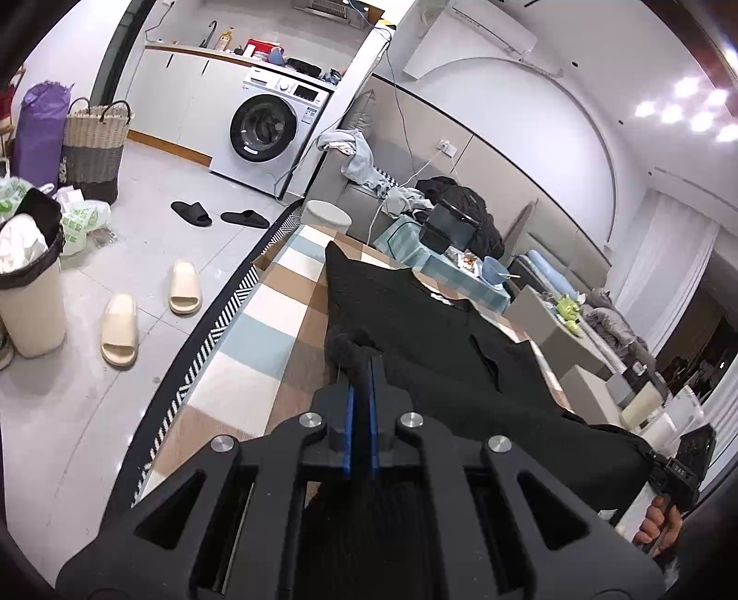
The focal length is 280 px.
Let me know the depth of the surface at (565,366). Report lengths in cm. 93.7
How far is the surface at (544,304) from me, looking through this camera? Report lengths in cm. 109.2
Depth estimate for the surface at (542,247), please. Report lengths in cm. 295.1
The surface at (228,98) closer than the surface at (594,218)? yes
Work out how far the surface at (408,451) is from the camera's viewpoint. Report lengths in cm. 6.7
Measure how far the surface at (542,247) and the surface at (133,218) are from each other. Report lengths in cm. 389.6
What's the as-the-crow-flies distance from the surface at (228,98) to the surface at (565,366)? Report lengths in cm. 272.2
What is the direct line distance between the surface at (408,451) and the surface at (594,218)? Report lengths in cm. 446.7
